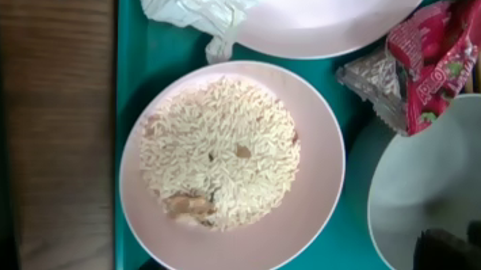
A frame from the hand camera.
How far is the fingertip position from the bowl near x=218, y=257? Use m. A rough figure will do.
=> approximately 0.16m
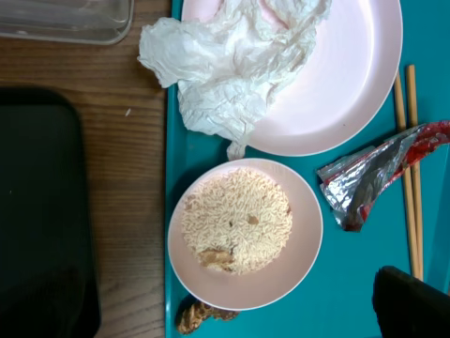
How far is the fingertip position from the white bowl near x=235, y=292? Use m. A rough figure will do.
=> approximately 0.17m
